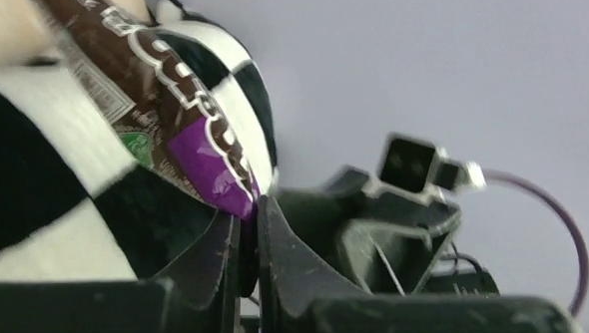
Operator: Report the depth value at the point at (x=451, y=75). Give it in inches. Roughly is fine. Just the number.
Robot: 30
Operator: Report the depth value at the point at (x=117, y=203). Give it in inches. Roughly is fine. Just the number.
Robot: 12
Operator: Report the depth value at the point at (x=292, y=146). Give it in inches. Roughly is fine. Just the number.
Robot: 33
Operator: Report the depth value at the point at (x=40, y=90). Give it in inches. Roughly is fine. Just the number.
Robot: 11
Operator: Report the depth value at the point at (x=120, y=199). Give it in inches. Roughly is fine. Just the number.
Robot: 12
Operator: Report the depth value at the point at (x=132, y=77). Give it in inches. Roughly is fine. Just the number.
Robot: 5
